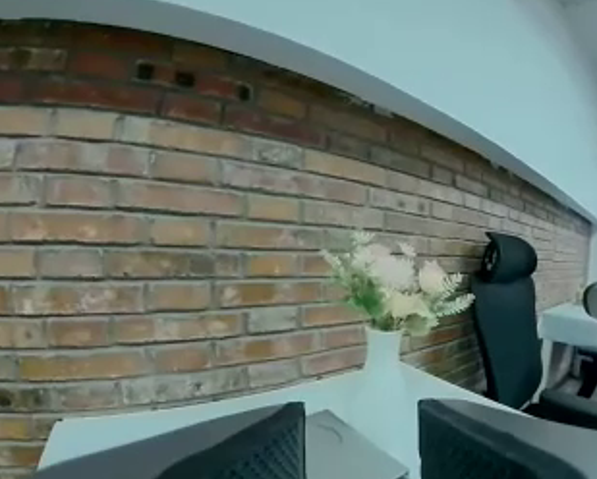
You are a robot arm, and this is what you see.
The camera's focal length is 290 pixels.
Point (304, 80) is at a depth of 61.7 cm.
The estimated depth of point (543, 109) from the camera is 96.3 cm.
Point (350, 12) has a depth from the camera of 51.1 cm.
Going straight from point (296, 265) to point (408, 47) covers 55.9 cm.
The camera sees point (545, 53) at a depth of 103.3 cm.
